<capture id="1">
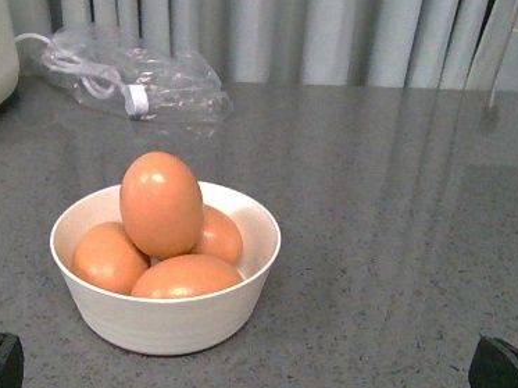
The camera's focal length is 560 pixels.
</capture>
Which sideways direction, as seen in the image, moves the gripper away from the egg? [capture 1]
right
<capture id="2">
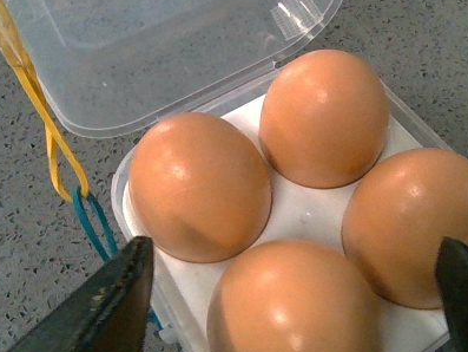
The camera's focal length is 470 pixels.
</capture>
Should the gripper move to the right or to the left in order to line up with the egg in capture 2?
right
